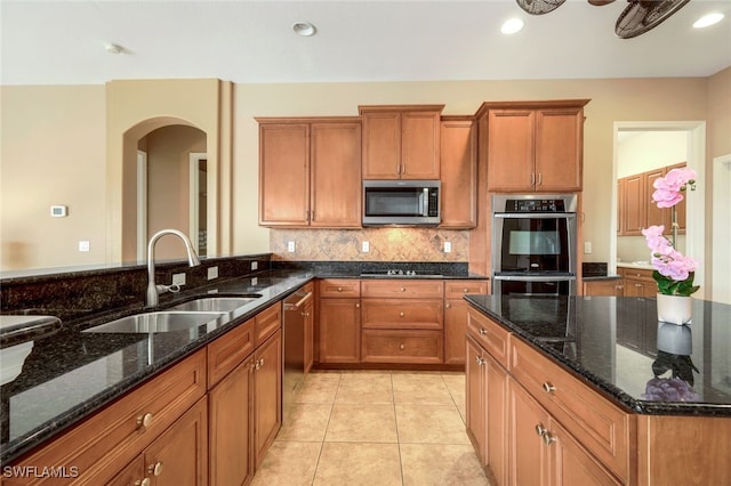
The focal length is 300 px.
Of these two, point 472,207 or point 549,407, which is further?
point 472,207

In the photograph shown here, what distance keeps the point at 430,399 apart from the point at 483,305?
1310 mm

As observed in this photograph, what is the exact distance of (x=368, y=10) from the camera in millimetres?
2383

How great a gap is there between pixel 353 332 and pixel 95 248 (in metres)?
3.25

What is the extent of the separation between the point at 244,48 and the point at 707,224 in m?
5.08

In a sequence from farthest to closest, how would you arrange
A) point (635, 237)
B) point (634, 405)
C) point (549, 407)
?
point (635, 237) → point (549, 407) → point (634, 405)

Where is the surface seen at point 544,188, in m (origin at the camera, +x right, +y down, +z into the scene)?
(1.65, -0.50, 2.82)

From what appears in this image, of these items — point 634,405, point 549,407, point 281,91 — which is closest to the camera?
point 634,405

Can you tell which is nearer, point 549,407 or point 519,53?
point 549,407

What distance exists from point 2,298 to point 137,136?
10.9 feet

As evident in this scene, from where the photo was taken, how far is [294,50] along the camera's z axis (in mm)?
2912

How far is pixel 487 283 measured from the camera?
9.36 feet

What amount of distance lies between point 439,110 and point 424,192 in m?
0.83

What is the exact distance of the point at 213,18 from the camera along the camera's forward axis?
2494 mm

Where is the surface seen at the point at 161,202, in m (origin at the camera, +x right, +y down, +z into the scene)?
(-3.08, -0.61, 4.60)

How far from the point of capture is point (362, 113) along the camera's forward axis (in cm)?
307

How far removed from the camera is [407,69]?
10.4 ft

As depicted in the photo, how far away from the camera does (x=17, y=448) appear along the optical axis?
0.48 m

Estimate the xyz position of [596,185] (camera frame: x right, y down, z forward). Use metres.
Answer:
(2.55, -0.63, 3.35)

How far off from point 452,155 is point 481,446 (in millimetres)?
2539

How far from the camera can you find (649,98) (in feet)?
11.0

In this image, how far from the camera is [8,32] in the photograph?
8.96 ft
